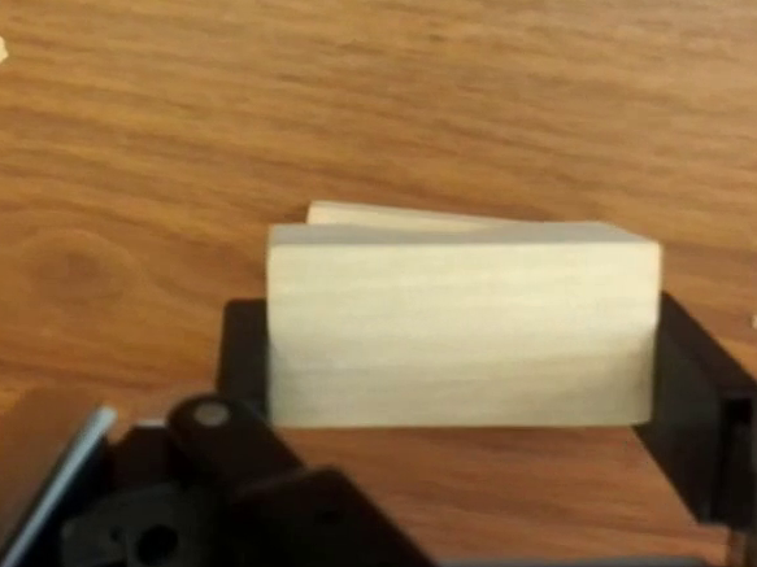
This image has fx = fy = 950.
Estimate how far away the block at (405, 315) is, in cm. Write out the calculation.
True size ≈ 6.1 cm
Edge pixels: (266, 315), (658, 315)
Size in pixels = 658 − 266 = 392 px
Depth = focal length × true size / size in pixels = 950 × 6.1 / 392 = 14.8 cm
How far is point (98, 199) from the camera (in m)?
0.20
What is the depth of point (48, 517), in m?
0.10
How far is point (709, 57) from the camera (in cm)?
19.0
